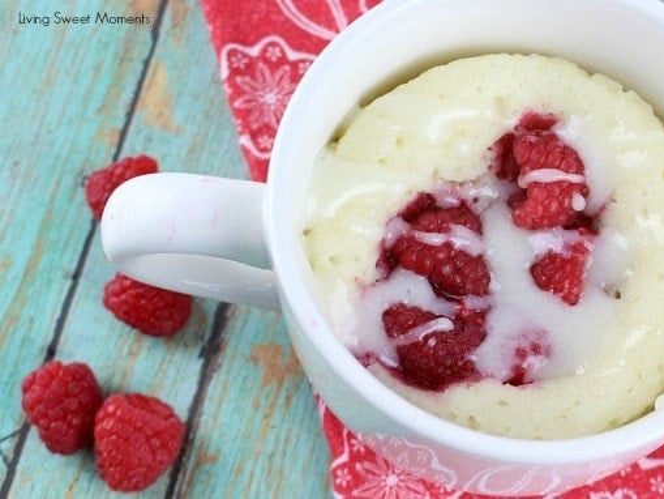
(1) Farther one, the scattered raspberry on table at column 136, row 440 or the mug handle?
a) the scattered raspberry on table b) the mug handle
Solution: a
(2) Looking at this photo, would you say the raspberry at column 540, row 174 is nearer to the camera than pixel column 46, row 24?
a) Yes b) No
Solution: a
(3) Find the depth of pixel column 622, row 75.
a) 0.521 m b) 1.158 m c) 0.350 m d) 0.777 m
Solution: c
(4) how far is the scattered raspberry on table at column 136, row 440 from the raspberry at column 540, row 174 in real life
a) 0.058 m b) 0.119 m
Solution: b
